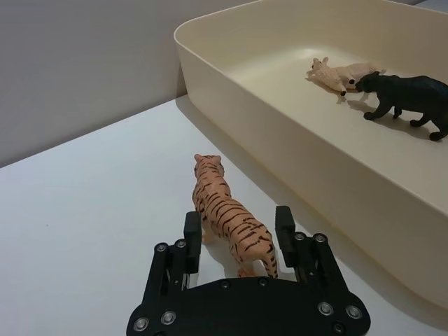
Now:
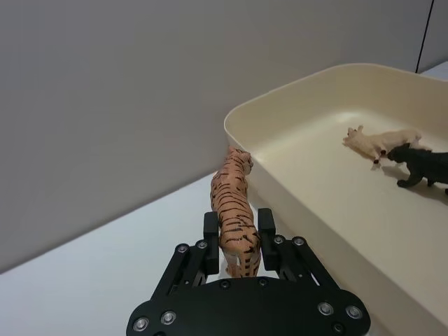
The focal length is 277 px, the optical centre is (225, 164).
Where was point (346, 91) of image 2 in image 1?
[309, 23]
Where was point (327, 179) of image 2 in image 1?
[292, 111]
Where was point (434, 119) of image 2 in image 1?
[398, 52]
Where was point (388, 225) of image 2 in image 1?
[360, 155]
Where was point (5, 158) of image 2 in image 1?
out of view
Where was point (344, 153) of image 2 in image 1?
[307, 87]
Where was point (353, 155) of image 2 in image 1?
[317, 89]
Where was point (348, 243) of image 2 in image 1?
[345, 152]
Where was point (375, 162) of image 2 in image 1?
[342, 94]
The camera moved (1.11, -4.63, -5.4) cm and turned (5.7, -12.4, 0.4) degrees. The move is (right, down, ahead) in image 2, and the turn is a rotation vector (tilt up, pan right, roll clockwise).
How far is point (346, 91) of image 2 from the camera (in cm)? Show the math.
Same point in image 1: (309, 23)
Lens distortion: small
Without the rotation = (309, 23) rotated by (-5.7, 12.4, -0.4) degrees = (373, 44)
Parallax in y = 44 − 91 = -47 px
Pixels from centre = 44 − 164 = -120 px
Depth = (focal length × move down − pixels from centre × move ahead) ÷ parallax = (277 × (-4.63) − (-120) × (-5.4)) ÷ (-47) = (-1282.51 − 648) ÷ (-47) = -1930.51 ÷ (-47) = 41.1 cm
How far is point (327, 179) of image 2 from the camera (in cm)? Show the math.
Same point in image 1: (292, 111)
Lens distortion: small
Without the rotation = (292, 111) rotated by (-5.7, 12.4, -0.4) degrees = (358, 135)
Parallax in y = 135 − 179 = -44 px
Pixels from centre = 135 − 164 = -29 px
Depth = (focal length × move down − pixels from centre × move ahead) ÷ parallax = (277 × (-4.63) − (-29) × (-5.4)) ÷ (-44) = (-1282.51 − 156.6) ÷ (-44) = -1439.11 ÷ (-44) = 32.7 cm
